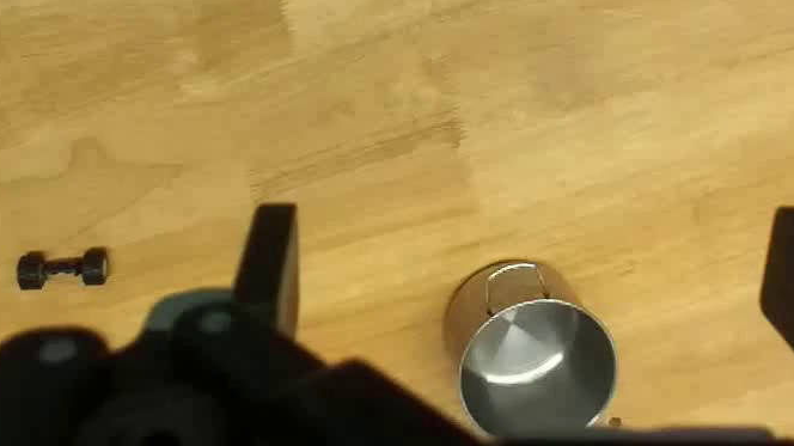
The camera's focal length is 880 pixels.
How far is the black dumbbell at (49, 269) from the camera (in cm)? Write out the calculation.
Actual size ≈ 5.5 cm
Edge pixels: (15, 271), (107, 266)
Size in the image = sqrt((107 - 15)^2 + (271 - 266)^2) = 92 px
Distance from the camera = focal length * actual size / size in the image = 880 * 5.5 / 92 = 52.6 cm
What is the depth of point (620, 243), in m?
0.560
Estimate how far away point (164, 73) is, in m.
0.507
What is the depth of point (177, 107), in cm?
51.3
